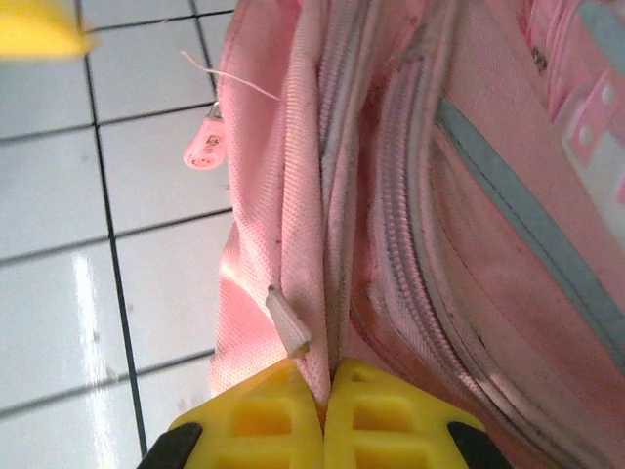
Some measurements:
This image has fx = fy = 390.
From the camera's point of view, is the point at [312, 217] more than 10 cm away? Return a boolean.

false

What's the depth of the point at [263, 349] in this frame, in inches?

That's 3.7 in.

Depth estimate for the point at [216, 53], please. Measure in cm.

Maybe 34.2 cm.

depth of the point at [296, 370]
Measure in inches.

Close to 3.2 in.

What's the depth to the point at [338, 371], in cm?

Approximately 8.1 cm.

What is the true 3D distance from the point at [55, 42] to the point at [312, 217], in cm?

My estimate is 5.9 cm.

